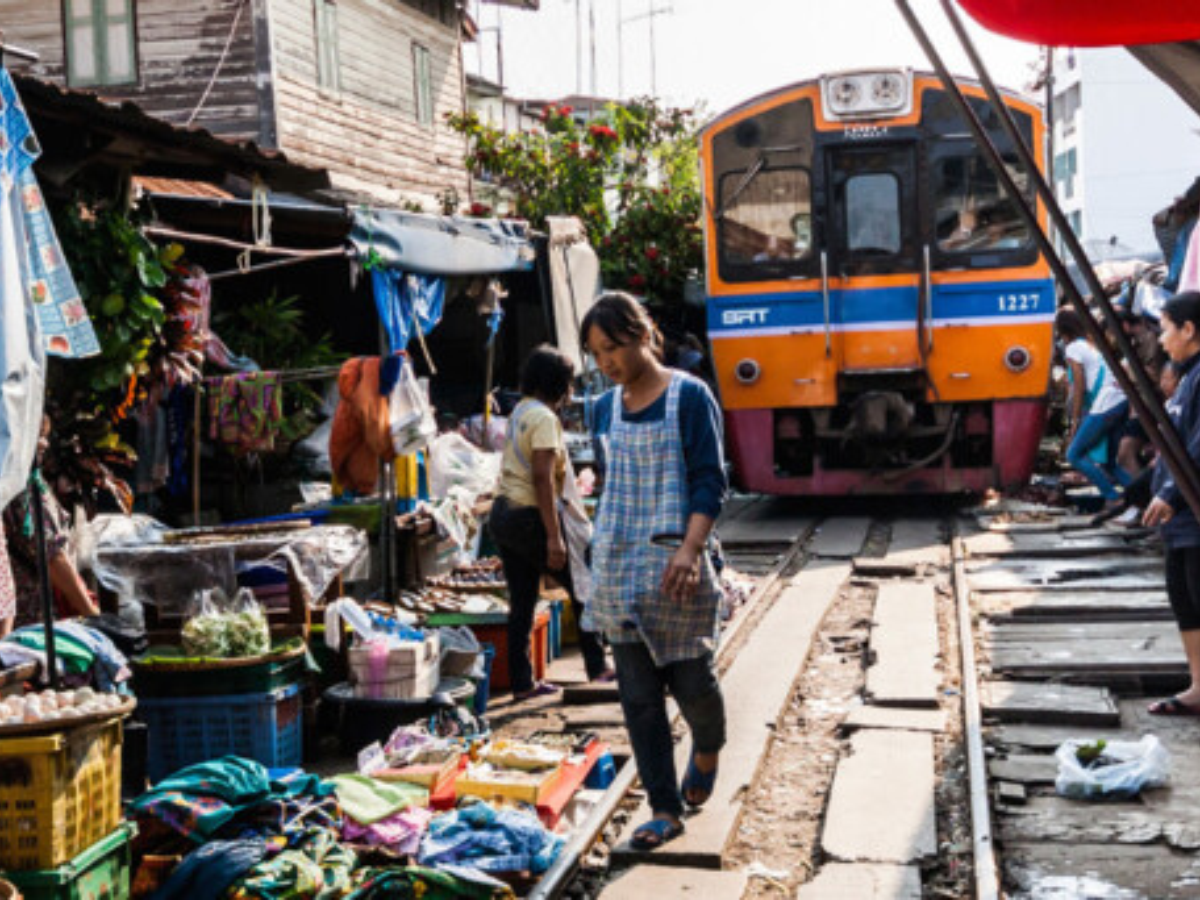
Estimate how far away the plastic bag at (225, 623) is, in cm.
686.1
